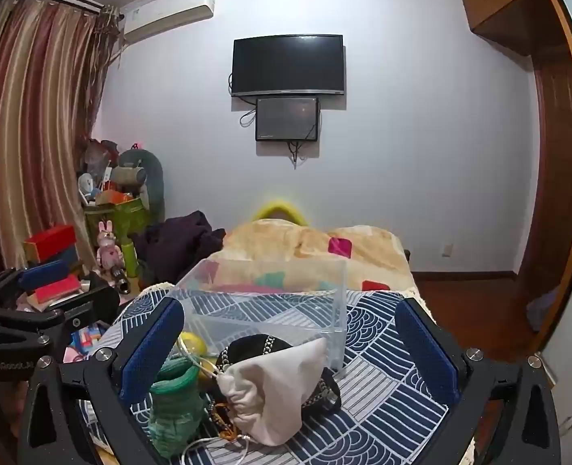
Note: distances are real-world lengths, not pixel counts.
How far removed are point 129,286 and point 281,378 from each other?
0.980 m

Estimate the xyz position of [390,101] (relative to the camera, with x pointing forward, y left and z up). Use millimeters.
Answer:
(1365, -679, 853)

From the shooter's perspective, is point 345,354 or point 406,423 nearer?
point 406,423

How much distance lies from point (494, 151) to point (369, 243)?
1488mm

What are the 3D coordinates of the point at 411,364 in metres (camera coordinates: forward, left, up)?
(0.252, -0.155, -0.164)

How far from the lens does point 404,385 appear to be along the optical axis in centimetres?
22.8

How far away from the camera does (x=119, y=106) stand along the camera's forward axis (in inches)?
62.37

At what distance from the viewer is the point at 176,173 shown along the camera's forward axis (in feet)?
5.616

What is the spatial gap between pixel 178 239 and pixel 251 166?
0.944m

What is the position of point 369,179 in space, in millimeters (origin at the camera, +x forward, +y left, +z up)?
(1553, -545, 348)

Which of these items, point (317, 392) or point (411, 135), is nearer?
point (317, 392)

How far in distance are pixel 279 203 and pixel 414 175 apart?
0.940 m

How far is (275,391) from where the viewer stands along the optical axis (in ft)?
0.559

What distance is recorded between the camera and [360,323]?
34.2cm

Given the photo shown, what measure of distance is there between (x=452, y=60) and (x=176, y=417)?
2149mm

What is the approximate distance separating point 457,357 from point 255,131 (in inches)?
65.90

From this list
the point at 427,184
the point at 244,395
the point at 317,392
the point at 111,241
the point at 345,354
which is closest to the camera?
the point at 244,395

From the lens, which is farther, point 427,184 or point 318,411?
point 427,184

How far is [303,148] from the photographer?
155.1cm

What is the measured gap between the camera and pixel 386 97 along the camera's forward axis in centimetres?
136.1

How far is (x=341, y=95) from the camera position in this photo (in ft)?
4.610

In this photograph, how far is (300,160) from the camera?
5.175ft

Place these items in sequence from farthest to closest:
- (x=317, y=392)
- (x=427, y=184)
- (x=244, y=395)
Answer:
(x=427, y=184), (x=317, y=392), (x=244, y=395)
